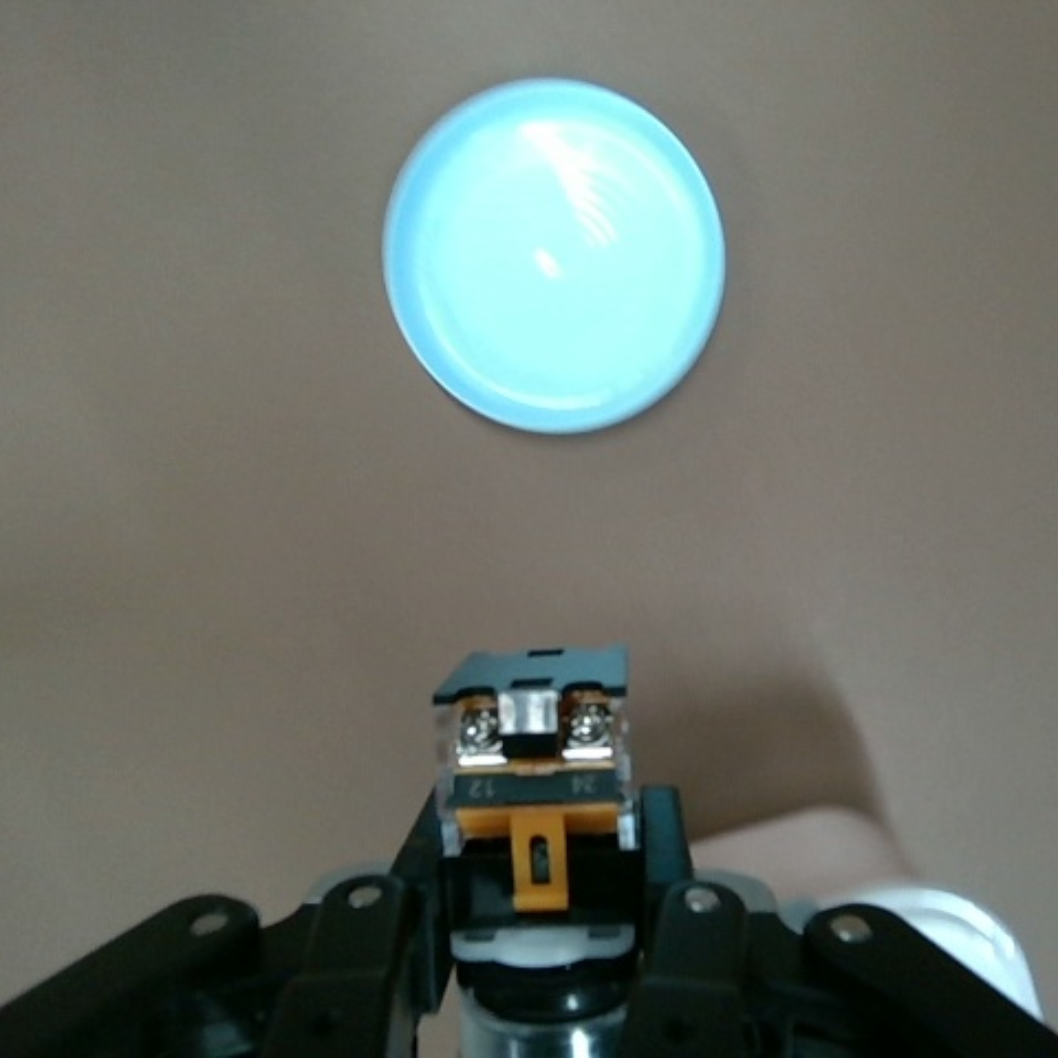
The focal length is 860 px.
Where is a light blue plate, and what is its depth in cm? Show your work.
Pixel: (554, 241)
Edge pixels: (554, 80), (554, 430)
Size in pixels = 430 − 80 = 350 px
Actual size ≈ 18.7 cm
Distance from the camera = focal length × actual size / size in pixels = 860 × 18.7 / 350 = 45.9 cm
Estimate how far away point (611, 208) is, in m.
0.476
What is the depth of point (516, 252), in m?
0.481
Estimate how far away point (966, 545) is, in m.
0.513
